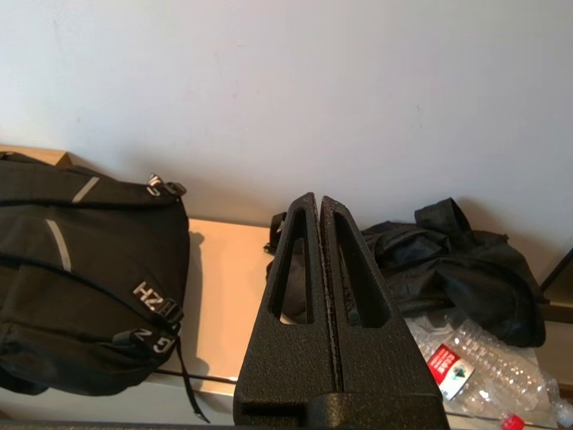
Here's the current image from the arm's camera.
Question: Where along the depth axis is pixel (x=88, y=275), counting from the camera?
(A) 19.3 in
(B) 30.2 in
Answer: (A) 19.3 in

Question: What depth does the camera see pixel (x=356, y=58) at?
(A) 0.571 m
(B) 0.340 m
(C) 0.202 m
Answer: (A) 0.571 m

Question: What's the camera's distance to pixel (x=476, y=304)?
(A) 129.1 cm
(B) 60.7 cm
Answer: (B) 60.7 cm

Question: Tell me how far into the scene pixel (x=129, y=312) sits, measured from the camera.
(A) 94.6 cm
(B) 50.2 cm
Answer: (B) 50.2 cm

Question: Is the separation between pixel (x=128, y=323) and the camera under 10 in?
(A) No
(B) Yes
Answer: (A) No

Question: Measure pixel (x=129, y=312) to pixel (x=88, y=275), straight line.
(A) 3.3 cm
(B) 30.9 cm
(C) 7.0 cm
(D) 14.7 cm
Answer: (C) 7.0 cm

